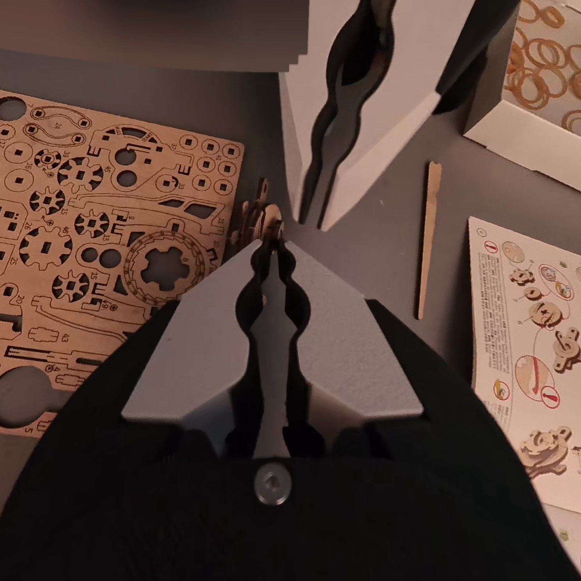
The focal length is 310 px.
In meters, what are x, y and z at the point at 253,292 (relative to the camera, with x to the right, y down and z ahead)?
(-0.012, 0.000, 0.102)

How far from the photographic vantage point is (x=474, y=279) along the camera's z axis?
0.604 feet

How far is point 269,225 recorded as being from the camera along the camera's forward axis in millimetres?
152

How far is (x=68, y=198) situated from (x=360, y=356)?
0.164 m

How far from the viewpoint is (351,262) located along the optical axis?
18.0cm

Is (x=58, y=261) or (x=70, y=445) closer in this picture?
(x=70, y=445)

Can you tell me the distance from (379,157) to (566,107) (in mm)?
232

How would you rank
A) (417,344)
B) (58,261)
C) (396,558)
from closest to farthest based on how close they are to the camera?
(396,558) < (417,344) < (58,261)

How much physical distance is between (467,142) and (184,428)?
24.6 centimetres

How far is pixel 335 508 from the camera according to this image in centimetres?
5.1

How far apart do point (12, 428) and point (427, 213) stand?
23.8 cm

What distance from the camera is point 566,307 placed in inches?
7.52

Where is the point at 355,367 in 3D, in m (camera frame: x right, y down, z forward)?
(0.015, 0.018, 0.077)

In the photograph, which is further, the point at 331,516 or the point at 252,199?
the point at 252,199

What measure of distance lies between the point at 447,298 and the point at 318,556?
17.1cm

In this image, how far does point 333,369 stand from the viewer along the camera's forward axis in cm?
7.6

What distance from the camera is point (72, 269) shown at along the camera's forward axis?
148 mm

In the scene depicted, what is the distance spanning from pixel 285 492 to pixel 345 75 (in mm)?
183

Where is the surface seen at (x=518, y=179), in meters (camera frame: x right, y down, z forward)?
(0.158, -0.079, 0.216)

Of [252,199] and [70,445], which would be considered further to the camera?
[252,199]

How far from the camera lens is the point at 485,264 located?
190 mm

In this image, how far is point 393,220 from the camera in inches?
7.51

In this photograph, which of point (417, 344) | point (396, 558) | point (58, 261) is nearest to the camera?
point (396, 558)
